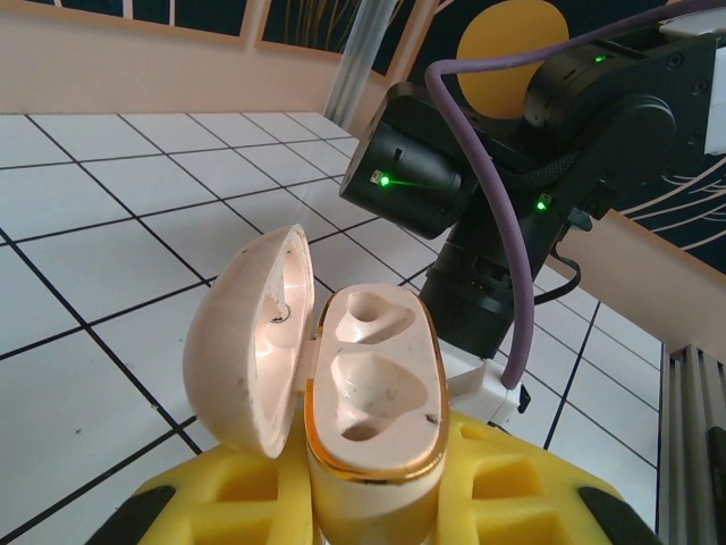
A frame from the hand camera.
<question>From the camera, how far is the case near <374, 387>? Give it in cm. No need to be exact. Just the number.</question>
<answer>8</answer>
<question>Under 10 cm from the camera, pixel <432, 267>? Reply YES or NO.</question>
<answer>NO.</answer>
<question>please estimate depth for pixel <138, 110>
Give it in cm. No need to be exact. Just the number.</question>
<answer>57</answer>
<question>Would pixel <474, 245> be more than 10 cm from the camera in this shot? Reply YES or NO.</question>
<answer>YES.</answer>
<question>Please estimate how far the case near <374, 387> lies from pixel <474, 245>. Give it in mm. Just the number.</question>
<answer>184</answer>
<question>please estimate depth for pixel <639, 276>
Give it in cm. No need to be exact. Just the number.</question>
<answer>69</answer>
